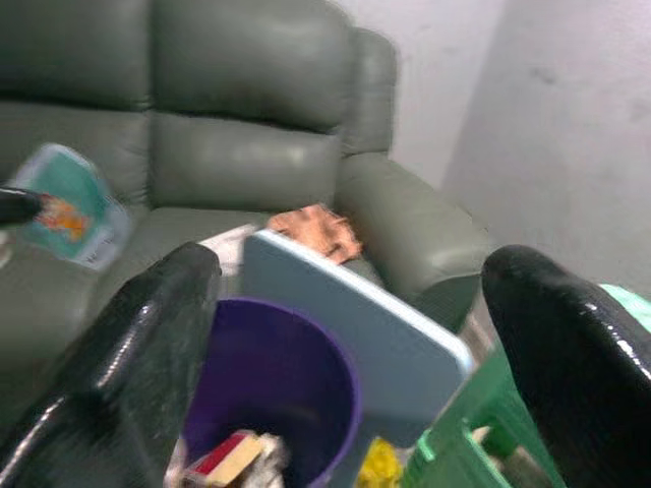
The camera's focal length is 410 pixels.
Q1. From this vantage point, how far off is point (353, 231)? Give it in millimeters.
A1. approx. 1031 mm

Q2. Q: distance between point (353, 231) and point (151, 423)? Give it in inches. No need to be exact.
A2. approx. 38 in

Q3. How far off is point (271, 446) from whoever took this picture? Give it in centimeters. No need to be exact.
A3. approx. 56 cm

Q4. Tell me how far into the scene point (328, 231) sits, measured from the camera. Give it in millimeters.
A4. approx. 988 mm

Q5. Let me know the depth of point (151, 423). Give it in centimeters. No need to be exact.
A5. approx. 7 cm

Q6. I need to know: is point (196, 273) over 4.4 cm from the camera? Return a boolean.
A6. true

